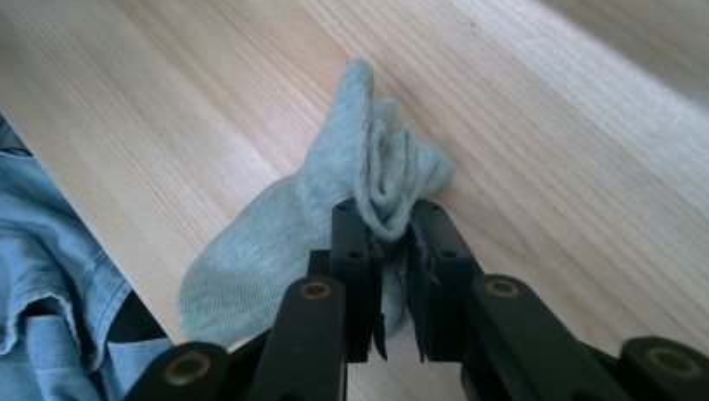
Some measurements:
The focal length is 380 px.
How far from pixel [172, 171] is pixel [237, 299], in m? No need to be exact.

approximately 0.08 metres

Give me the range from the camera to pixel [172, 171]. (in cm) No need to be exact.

approximately 15 centimetres

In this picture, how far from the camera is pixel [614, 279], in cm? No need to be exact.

approximately 10 centimetres

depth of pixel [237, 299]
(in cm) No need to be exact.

approximately 9 centimetres

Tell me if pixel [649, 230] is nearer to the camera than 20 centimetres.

yes

